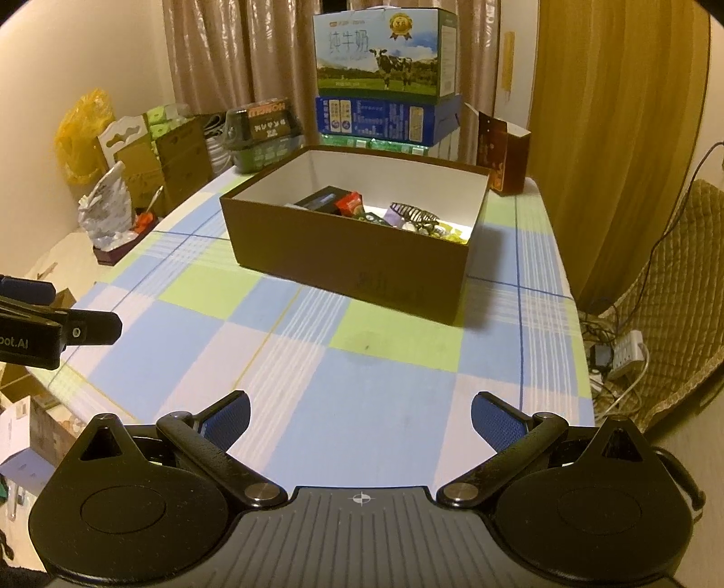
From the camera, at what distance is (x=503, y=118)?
100.0 cm

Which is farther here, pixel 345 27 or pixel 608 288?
pixel 608 288

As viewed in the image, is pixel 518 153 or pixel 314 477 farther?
pixel 518 153

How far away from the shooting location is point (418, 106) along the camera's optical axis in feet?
1.837

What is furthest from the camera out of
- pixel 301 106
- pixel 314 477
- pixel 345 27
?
pixel 301 106

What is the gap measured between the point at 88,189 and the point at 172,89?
34.73 inches

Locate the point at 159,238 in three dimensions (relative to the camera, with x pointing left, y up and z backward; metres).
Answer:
(0.414, 0.151, -0.588)

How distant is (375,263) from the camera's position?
387 mm

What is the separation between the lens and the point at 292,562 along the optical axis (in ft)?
0.129

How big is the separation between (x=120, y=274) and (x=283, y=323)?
37.2 cm

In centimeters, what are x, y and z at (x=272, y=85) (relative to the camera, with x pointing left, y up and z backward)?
(47.4, 117.7, -142.5)

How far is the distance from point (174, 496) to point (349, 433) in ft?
0.885

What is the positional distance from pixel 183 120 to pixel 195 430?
66.61 inches

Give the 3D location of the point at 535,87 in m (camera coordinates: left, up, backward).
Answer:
(-0.397, 0.516, -0.576)

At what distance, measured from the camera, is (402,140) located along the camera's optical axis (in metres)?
0.627

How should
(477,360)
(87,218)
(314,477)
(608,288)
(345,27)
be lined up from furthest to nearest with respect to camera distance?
(87,218), (608,288), (345,27), (477,360), (314,477)

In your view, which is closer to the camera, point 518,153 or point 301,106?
point 518,153

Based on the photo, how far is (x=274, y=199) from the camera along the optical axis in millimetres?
539

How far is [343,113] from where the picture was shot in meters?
0.642

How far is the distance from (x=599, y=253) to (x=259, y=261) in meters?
0.915

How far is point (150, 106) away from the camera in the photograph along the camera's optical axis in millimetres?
1515

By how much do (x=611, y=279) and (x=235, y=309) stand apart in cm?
104.1

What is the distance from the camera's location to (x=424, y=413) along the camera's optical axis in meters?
0.318
